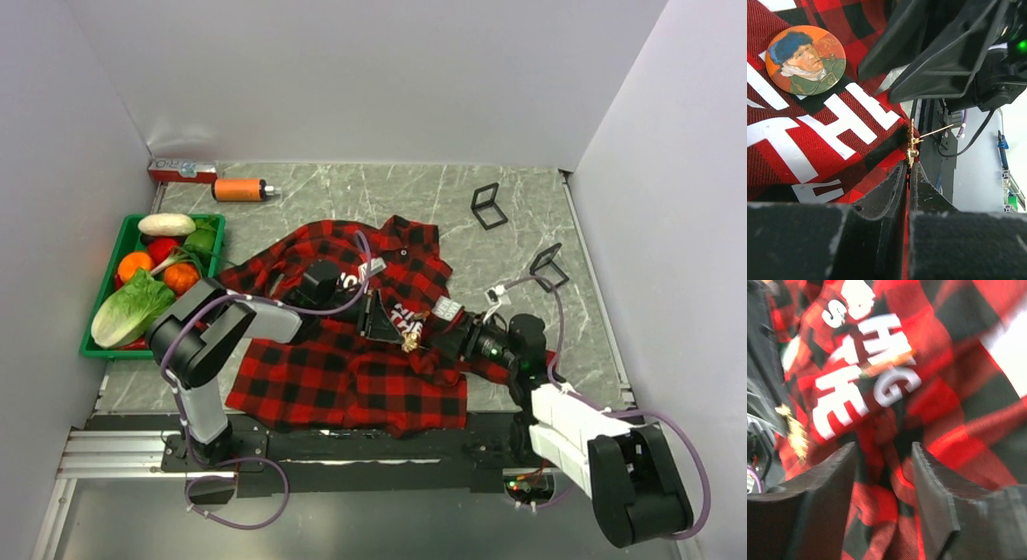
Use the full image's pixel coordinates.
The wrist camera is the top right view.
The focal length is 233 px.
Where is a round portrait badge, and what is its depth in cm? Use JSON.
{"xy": [806, 59], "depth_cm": 13.2}
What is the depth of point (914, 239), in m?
0.03
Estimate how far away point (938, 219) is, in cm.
3.3
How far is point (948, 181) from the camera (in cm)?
41.7
